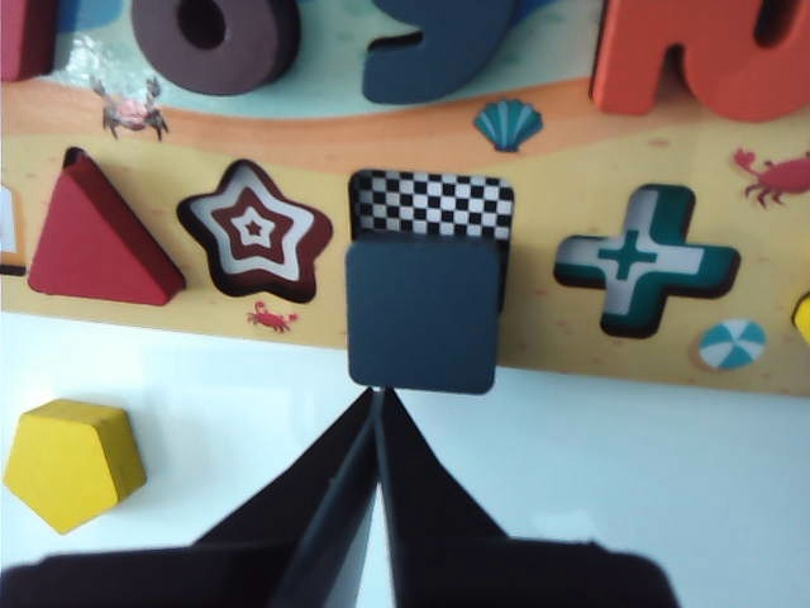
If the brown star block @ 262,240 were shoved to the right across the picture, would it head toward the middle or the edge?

the middle

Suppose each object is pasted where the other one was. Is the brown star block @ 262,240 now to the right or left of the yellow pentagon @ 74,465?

left

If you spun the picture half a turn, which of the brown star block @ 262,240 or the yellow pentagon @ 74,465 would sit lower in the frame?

the brown star block

